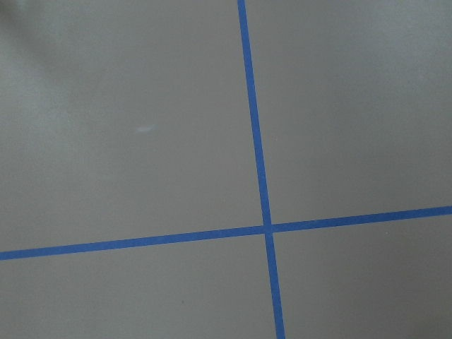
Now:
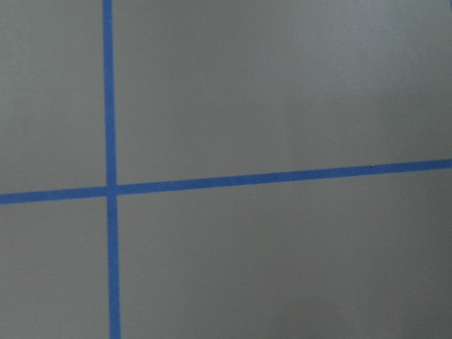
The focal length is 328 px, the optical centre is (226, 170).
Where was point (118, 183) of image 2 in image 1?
[272, 222]
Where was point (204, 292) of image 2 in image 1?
[350, 310]
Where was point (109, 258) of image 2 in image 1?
[271, 283]
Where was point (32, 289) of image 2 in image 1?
[214, 309]
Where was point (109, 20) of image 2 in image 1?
[253, 87]
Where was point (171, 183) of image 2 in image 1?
[316, 221]
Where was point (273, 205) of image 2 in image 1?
[403, 237]
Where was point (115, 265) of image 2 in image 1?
[276, 289]
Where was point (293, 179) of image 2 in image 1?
[419, 215]
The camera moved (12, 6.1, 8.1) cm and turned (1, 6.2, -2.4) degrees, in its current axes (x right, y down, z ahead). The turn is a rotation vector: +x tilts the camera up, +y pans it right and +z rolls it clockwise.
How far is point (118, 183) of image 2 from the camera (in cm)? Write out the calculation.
In image 1: (272, 222)
Lens distortion: small
Without the rotation = (272, 222) rotated by (-1, -6.2, 2.4) degrees = (234, 229)
Parallax in x = 234 - 118 = 116 px
Pixels from centre = 234 - 226 = 8 px
Depth = (focal length · move right - pixels from centre · move ahead) / parallax = (328 · 12 - 8 · 8.1) / 116 = (3936 - 64.8) / 116 = 3871.2 / 116 = 33.4 cm
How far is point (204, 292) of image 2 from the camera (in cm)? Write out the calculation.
In image 1: (350, 310)
Lens distortion: small
Without the rotation = (350, 310) rotated by (-1, -6.2, 2.4) degrees = (306, 316)
Parallax in x = 306 - 204 = 102 px
Pixels from centre = 306 - 226 = 80 px
Depth = (focal length · move right - pixels from centre · move ahead) / parallax = (328 · 12 - 80 · 8.1) / 102 = (3936 - 648) / 102 = 3288 / 102 = 32.2 cm
